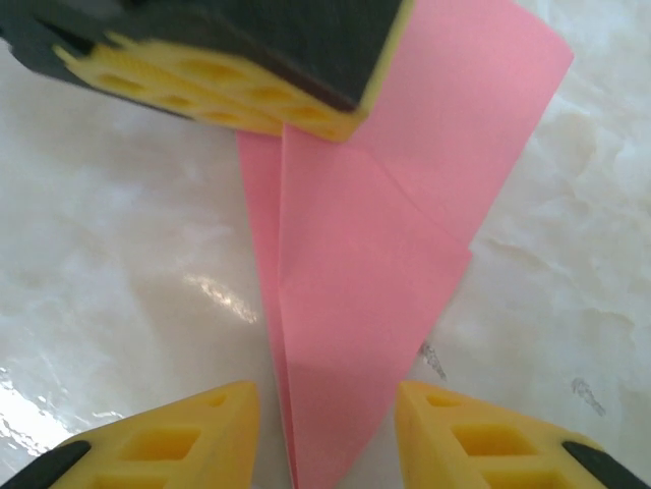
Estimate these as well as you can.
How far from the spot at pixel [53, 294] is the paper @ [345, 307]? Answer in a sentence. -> It comes to 0.085 m.
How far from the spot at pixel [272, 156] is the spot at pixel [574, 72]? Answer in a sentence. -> It comes to 0.122 m.
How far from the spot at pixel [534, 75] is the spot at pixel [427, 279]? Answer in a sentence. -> It comes to 0.091 m.
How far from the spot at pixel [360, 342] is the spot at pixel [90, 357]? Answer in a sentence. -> It comes to 0.077 m.
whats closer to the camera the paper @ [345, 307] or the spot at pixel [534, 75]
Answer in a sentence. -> The paper @ [345, 307] sits closer.
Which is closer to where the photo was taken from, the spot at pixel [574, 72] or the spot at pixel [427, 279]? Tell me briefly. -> The spot at pixel [427, 279], by the look of it.
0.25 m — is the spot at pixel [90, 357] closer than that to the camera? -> yes
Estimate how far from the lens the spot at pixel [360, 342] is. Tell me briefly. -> Somewhere near 0.120 m.
